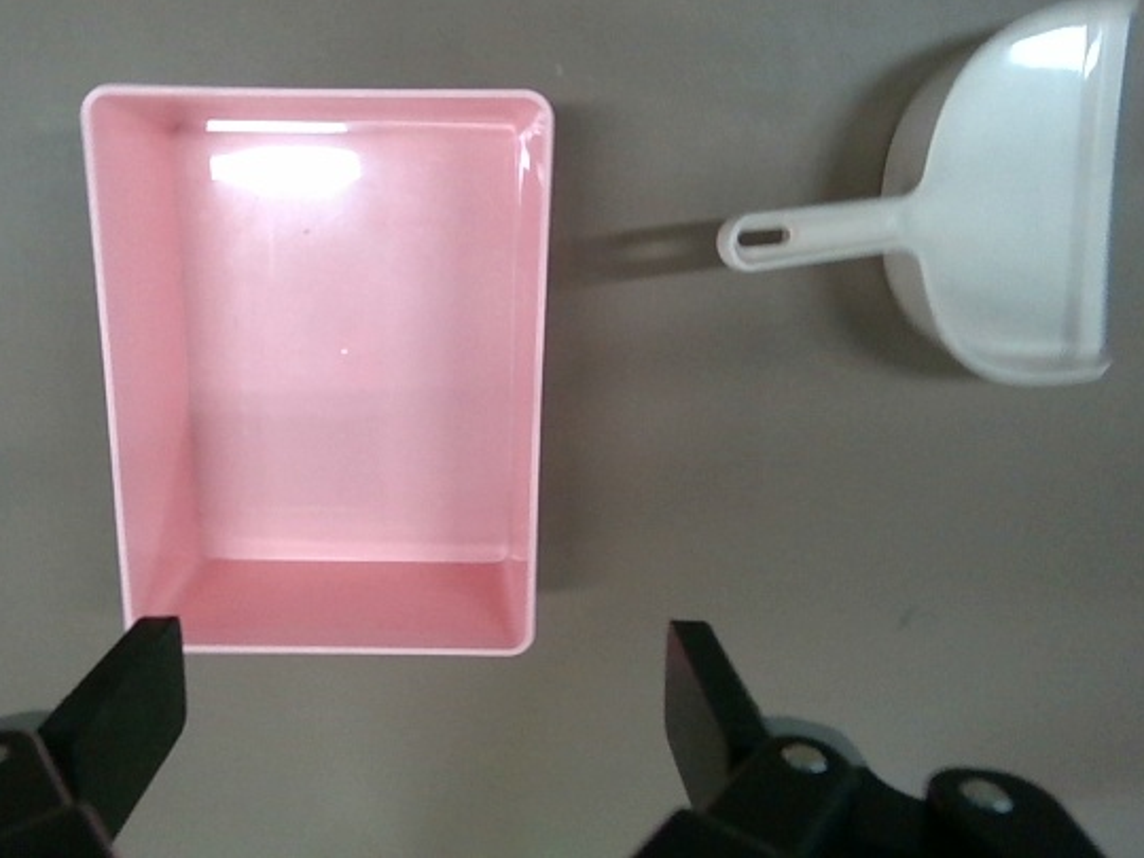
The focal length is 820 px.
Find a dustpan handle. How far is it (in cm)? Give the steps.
Pixel: (816, 234)
Endpoints: (808, 208), (815, 263)
Size in pixels = √((815 - 808)² + (263 - 208)²) = 55 px
True size ≈ 3.1 cm
Depth = focal length × true size / size in pixels = 820 × 3.1 / 55 = 46.2 cm
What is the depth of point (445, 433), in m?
0.558
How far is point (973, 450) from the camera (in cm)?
57.2
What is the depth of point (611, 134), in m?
0.520
